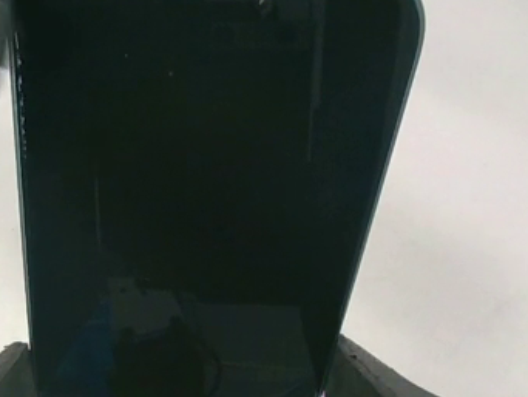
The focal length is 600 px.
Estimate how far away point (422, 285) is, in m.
0.38
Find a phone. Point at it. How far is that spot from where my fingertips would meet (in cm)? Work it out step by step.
Where the fingertips would meet: pixel (183, 356), depth ~ 14.9 cm
Phone: pixel (212, 90), depth ~ 10.7 cm
Forward = object depth - fingertip depth = 10.7 - 14.9 = -4.2 cm
Right of the fingertips ~ 0.6 cm
Down from the fingertips ~ -5.2 cm
Distance = sqrt(forward**2 + right**2 + down**2) = sqrt((-4.2)**2 + 0.6**2 + (-5.2)**2) = 6.7 cm
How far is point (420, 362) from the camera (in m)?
0.35
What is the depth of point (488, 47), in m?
0.47
